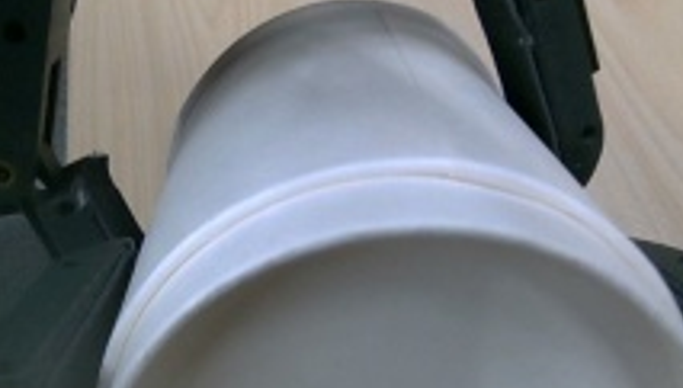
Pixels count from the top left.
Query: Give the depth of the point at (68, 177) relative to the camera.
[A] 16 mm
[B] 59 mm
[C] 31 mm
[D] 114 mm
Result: [D] 114 mm
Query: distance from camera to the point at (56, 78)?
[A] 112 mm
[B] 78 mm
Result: [A] 112 mm
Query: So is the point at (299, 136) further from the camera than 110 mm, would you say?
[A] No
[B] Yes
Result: [A] No
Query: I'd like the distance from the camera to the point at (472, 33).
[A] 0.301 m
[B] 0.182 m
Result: [A] 0.301 m
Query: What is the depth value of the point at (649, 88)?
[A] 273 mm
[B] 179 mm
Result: [A] 273 mm
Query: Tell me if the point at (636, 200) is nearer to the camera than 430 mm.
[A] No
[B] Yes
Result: [B] Yes
